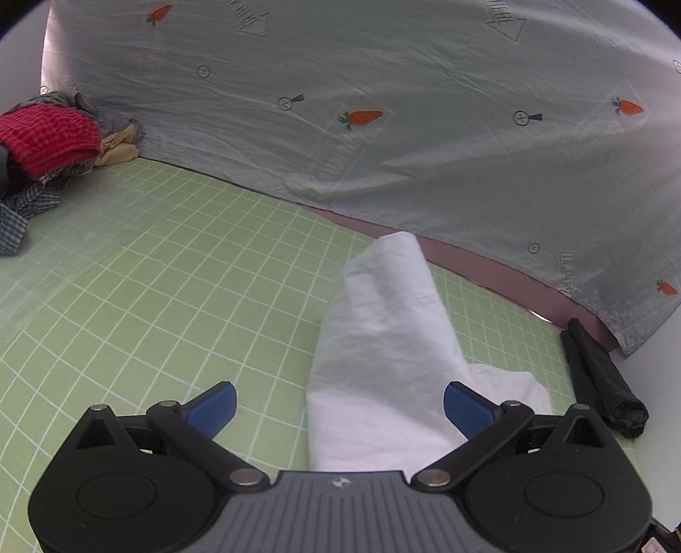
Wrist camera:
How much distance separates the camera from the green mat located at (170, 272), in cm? I'd say 36.9 cm.
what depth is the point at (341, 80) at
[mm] The depth is 423 mm.
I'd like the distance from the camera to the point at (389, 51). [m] I'd estimate 0.369 m.
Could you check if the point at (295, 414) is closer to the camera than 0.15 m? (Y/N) N
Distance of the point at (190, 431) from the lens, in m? The depth is 0.076 m.
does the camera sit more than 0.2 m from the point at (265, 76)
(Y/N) Y
